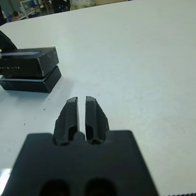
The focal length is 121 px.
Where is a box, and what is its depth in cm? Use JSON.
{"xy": [30, 83], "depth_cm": 19.6}
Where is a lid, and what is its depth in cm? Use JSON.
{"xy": [25, 61], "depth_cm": 17.4}
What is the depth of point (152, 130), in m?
0.124
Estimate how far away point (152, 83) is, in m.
0.168
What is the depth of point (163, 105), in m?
0.141
